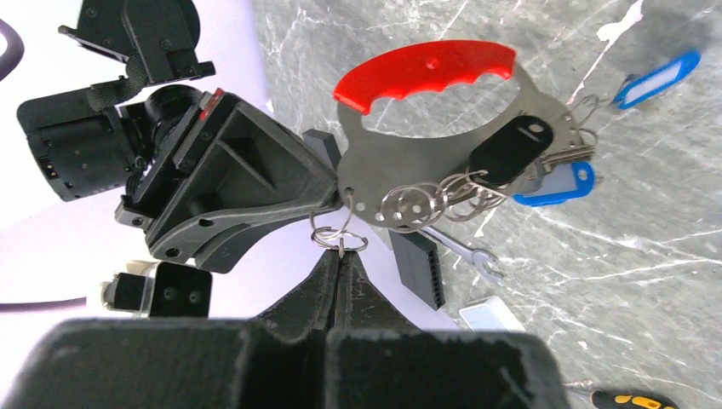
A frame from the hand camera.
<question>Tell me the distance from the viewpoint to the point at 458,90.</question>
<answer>I'd say 15.3 in.</answer>
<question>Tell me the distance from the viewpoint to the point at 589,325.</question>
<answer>I'd say 16.3 in.</answer>
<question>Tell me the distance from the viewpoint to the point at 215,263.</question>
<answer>I'd say 9.0 in.</answer>
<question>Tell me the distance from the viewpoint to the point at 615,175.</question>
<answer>I'd say 11.7 in.</answer>
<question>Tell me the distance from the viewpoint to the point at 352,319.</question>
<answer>I'd say 3.0 in.</answer>
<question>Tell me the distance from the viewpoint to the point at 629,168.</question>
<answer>I'd say 11.2 in.</answer>
